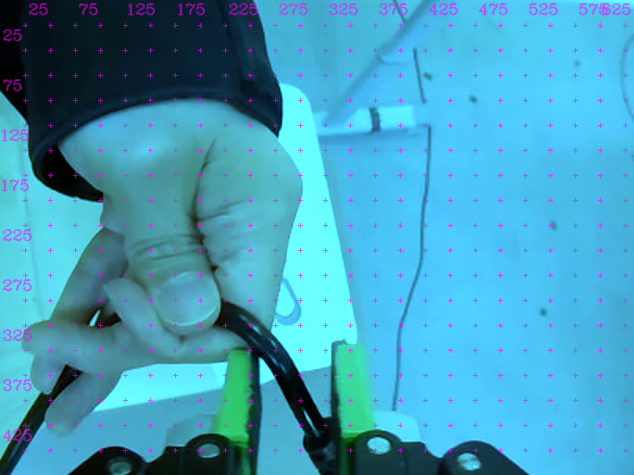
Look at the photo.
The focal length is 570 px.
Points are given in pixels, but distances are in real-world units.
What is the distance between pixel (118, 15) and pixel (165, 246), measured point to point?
0.07 m
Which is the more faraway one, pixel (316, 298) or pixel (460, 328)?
pixel (460, 328)
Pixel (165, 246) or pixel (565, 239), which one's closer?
pixel (165, 246)
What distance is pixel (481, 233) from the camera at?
1.47 m
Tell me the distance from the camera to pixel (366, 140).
1.42 m
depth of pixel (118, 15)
0.16 m
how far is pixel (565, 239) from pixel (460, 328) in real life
0.42 m
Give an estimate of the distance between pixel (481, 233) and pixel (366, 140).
0.39 m
